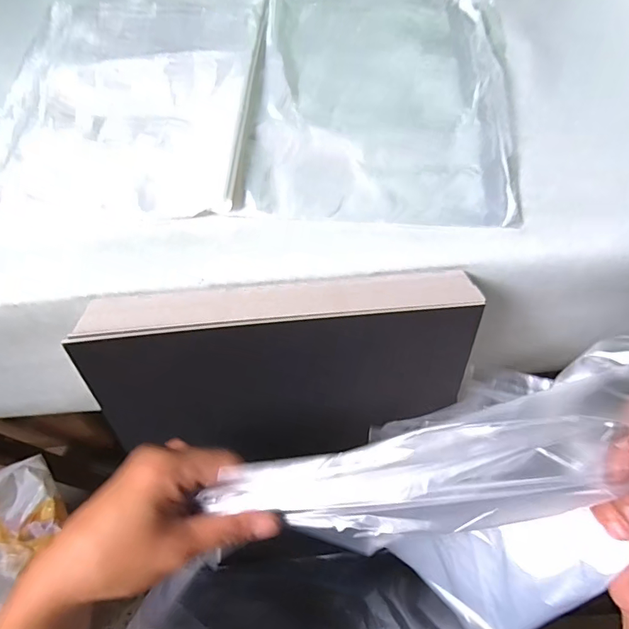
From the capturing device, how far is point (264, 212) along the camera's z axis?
0.340 meters

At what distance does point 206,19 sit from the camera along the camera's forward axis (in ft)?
1.689

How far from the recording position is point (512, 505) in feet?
0.731

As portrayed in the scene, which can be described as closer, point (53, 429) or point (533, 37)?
point (533, 37)

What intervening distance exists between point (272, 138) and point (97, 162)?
5.46 inches

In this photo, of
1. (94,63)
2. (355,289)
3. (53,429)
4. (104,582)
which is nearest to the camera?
(104,582)

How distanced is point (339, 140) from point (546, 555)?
0.328 metres

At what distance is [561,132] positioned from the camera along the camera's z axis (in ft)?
1.310

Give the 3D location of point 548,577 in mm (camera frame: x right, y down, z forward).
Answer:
(137, 155, 250)

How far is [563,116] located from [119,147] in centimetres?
36.5

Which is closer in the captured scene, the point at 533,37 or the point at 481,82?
the point at 481,82

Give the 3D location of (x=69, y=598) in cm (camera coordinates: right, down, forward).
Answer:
(-12.5, 14.6, 21.1)

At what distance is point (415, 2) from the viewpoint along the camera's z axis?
52.5 cm

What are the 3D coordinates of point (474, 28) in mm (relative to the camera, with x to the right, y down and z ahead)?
(153, -267, 491)

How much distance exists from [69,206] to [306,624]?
371 mm

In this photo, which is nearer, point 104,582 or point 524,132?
point 104,582

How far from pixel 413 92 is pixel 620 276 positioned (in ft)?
0.729

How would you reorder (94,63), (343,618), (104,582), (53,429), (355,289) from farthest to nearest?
(53,429), (94,63), (343,618), (355,289), (104,582)

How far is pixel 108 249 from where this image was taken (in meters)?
0.330

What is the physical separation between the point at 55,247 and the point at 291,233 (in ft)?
0.549

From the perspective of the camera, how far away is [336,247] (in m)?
0.329

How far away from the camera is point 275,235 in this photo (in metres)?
0.332

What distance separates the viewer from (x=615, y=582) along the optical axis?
226 millimetres
